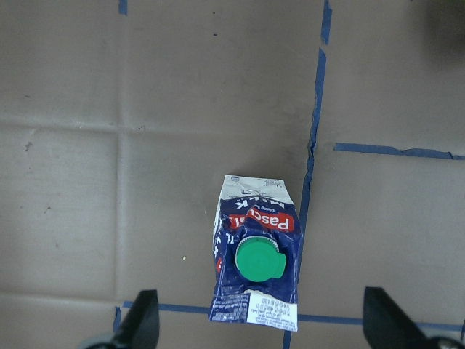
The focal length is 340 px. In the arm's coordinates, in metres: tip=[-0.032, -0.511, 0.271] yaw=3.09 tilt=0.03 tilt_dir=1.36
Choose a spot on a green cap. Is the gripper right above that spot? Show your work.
Green cap: pixel (260, 262)
Spot straight below the gripper: (252, 241)
Gap right in the picture ≈ 0.006 m
Gap up in the picture ≈ -0.016 m
Picture right, in the arm's axes = (cos(yaw), sin(yaw)) = (cos(3.09), sin(3.09)) = (-0.999, 0.052)
Picture up, in the arm's axes = (-sin(yaw), cos(yaw)) = (-0.052, -0.999)
Move = gap right * picture right + gap up * picture up = 0.006 * (-0.999, 0.052) + (-0.016) * (-0.052, -0.999) = (-0.005, 0.016) m
New position = tip + move = (-0.032, -0.511) + (-0.005, 0.016) = (-0.037, -0.495) m
Distance to move = sqrt((-0.005)^2 + 0.016^2) = 0.017 m
Lined up (within 0.02 m)? 0.017 < 0.02, so yes
